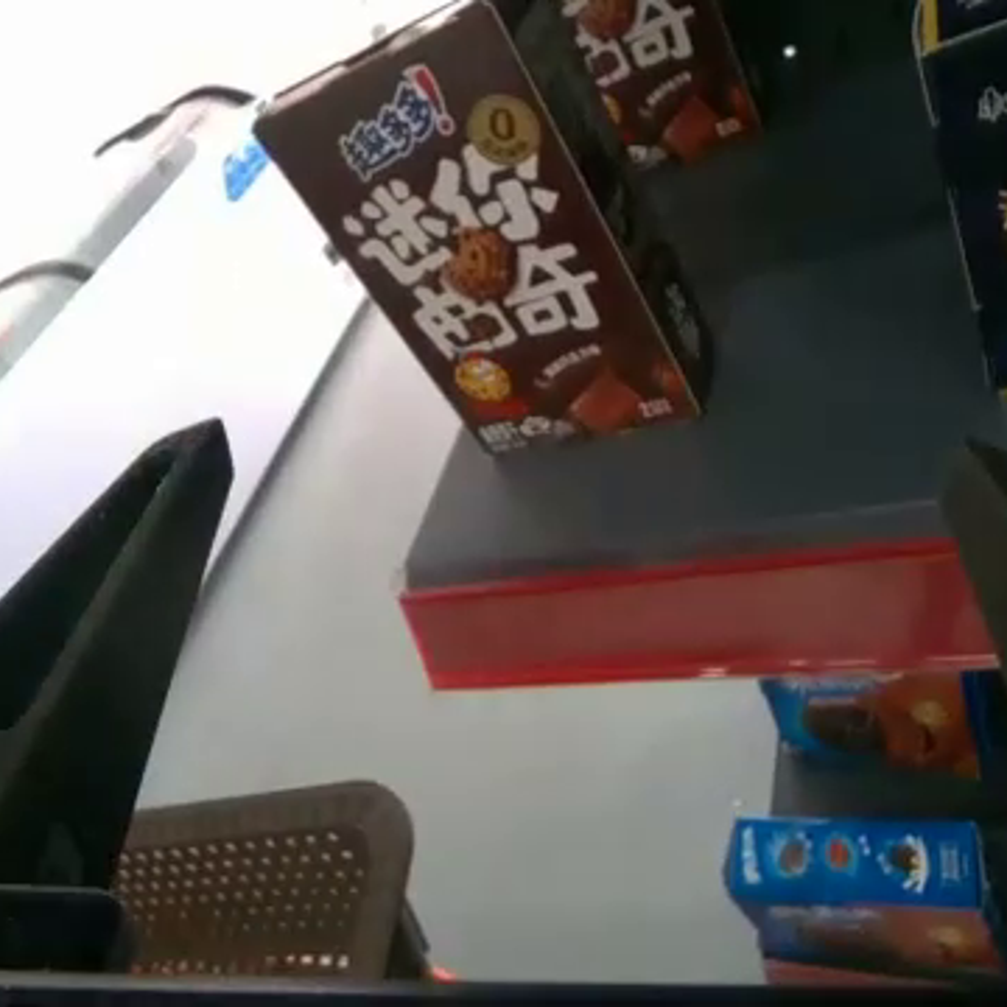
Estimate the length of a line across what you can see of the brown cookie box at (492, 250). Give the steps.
Real size ≈ 9.1 cm
Endpoints: (379, 307), (629, 182)
Size in pixels = sqrt((629 - 379)^2 + (307 - 182)^2) = 280 px
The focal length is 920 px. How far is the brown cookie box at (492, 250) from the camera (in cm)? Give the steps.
Distance from the camera = focal length * real size / size in pixels = 920 * 9.1 / 280 = 29.9 cm
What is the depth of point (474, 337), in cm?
30.9
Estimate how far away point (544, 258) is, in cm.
27.7
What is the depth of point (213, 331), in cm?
222.4
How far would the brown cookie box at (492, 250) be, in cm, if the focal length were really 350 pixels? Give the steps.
Distance from the camera = focal length * real size / size in pixels = 350 * 9.1 / 280 = 11.4 cm
